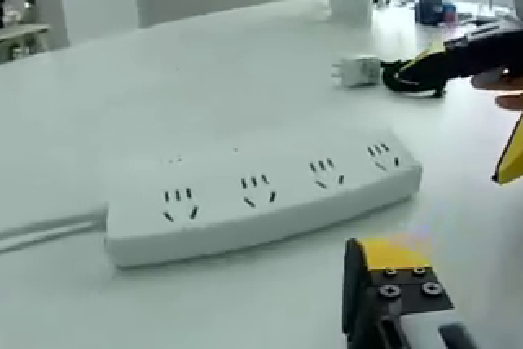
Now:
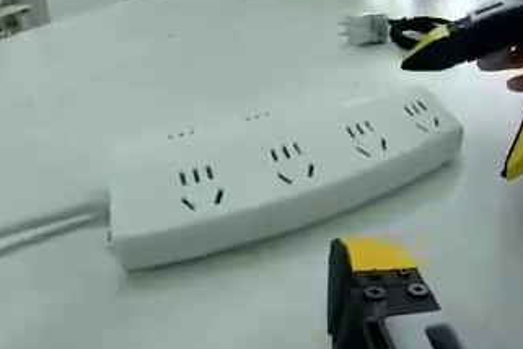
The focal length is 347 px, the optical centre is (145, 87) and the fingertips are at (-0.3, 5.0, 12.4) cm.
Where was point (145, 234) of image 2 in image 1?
[133, 237]
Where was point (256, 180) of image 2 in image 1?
[226, 202]
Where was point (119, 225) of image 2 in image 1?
[114, 231]
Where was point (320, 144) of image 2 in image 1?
[283, 176]
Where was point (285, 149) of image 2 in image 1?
[254, 179]
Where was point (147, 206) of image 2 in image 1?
[136, 216]
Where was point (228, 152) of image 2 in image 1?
[207, 177]
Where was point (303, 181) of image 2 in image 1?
[266, 206]
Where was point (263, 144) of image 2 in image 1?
[236, 173]
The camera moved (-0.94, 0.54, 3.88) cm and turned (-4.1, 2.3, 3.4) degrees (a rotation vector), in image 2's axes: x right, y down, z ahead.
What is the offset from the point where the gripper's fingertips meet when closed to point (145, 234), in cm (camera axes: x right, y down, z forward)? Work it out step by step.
Match in image 1: (133, 237)
Lens distortion: too large to triangulate
Depth ≈ 13.6 cm
Right of the camera ≈ 0.0 cm
Down from the camera ≈ 6.1 cm
Offset = (right, down, depth) − fingertips = (0.0, 6.1, 13.6) − (-0.3, 5.0, 12.4) = (0.3, 1.1, 1.2) cm
Would the fingertips close on that exact spot? maybe
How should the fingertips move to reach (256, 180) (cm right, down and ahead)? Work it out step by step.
Match in image 1: (226, 202)
Lens distortion: small
Without the rotation = (226, 202) rotated by (4.1, -2.3, -3.4) degrees = (216, 170)
Parallax in x = 216 − 256 = -40 px
Pixels from centre = 216 − 145 = 71 px
Depth = (focal length × move right − pixels from centre × move ahead) ÷ parallax = (347 × (-0.94) − 71 × 3.88) ÷ (-40) = (-326.18 − 275.48) ÷ (-40) = -601.66 ÷ (-40) = 15.0 cm
Right of the camera ≈ 5.1 cm
Down from the camera ≈ 4.2 cm
Offset = (right, down, depth) − fingertips = (5.1, 4.2, 15.0) − (-0.3, 5.0, 12.4) = (5.4, -0.8, 2.6) cm
Would the fingertips close on that exact spot? no
